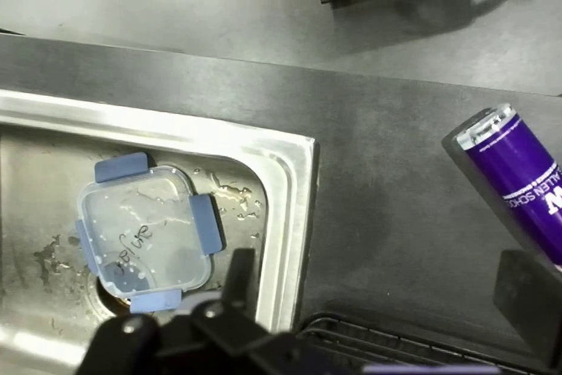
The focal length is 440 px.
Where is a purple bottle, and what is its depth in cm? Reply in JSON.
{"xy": [540, 190], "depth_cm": 34.0}
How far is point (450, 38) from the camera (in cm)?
113.7
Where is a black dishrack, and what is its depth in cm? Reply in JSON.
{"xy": [392, 336], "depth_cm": 38.8}
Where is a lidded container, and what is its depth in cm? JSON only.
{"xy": [145, 229], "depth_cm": 59.5}
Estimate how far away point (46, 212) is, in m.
0.638
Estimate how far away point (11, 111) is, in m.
0.457
